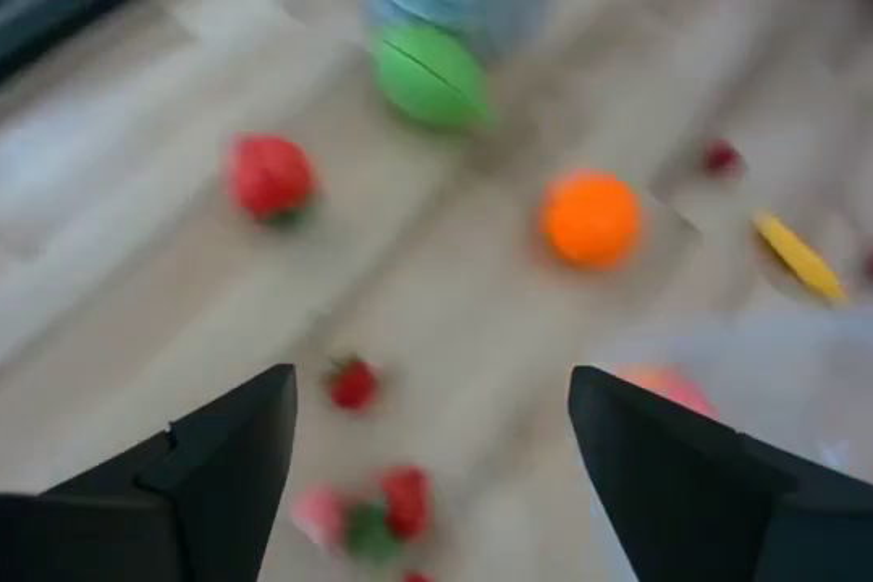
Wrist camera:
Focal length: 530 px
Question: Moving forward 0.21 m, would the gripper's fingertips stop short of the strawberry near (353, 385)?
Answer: no

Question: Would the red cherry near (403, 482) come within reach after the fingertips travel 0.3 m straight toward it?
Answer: yes

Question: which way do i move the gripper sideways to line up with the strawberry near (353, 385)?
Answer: left

